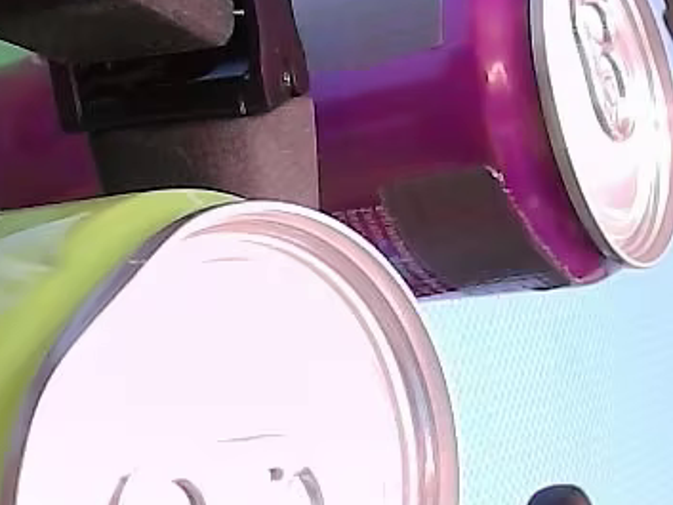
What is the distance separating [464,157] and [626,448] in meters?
0.392

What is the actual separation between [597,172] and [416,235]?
0.028 m

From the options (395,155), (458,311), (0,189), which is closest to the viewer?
(395,155)

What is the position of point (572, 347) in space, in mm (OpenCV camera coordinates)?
(93, 36, 493)

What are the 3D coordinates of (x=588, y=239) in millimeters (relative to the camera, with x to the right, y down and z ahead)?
(36, -2, 177)

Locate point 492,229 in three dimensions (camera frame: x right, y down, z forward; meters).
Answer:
(0.022, -0.003, 0.176)

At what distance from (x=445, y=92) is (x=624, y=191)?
3.3 centimetres

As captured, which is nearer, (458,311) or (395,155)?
(395,155)

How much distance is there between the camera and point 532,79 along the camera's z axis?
0.166m

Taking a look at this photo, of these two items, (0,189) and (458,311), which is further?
(458,311)

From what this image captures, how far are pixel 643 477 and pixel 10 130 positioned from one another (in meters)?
0.402

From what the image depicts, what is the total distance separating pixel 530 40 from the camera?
0.167 m

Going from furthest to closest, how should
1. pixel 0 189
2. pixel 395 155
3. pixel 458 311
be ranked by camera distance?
1. pixel 458 311
2. pixel 0 189
3. pixel 395 155

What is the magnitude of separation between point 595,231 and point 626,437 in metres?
0.380

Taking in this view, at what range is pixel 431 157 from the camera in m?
0.173

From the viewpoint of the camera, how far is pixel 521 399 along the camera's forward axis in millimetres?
455

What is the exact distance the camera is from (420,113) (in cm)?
17.2

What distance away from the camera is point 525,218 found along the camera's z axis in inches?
6.79

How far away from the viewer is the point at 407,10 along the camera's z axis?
0.176 metres

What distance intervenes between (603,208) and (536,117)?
0.019m

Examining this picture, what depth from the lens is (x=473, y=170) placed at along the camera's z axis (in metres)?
0.170

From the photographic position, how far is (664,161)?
197mm
